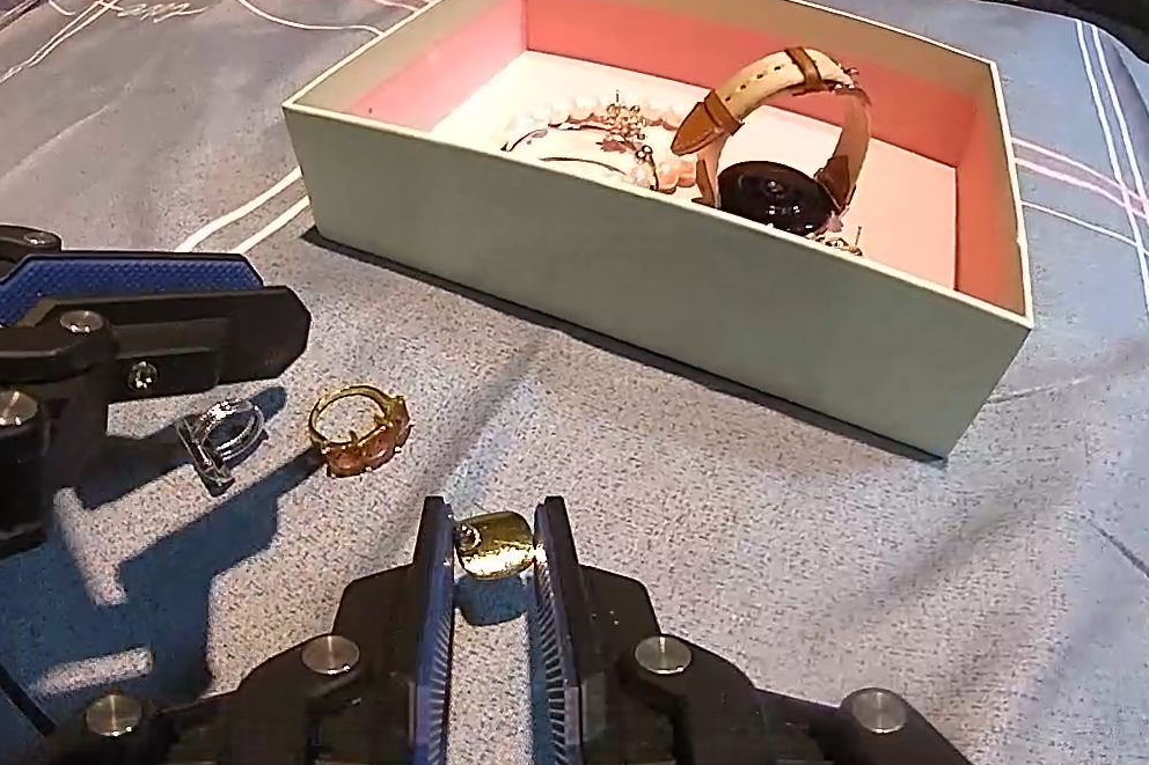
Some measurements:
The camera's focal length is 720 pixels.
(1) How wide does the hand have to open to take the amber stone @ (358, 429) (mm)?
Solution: Approx. 24 mm.
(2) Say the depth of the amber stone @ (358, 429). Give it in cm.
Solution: Approx. 16.4 cm.
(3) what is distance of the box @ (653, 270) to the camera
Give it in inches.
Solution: Approx. 6.3 in.
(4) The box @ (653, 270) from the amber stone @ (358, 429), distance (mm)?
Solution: Approx. 78 mm.
